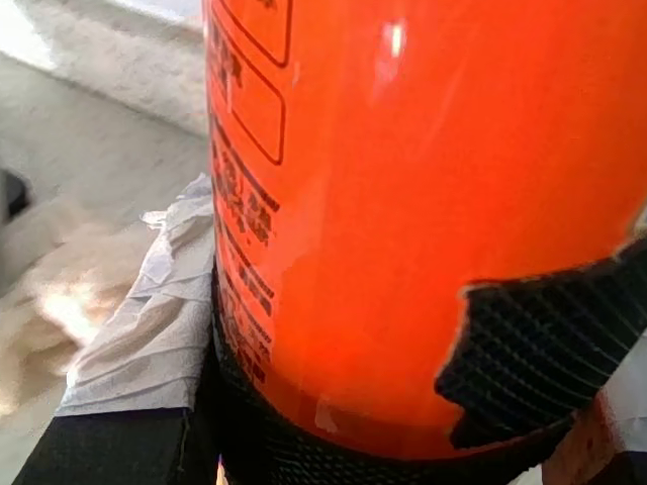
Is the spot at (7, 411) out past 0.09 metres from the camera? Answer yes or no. yes
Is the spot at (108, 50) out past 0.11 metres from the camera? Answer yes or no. yes
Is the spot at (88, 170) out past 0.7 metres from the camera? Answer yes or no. no
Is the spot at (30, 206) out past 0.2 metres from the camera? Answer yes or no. yes
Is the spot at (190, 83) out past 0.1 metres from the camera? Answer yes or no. yes
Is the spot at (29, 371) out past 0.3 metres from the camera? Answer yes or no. no
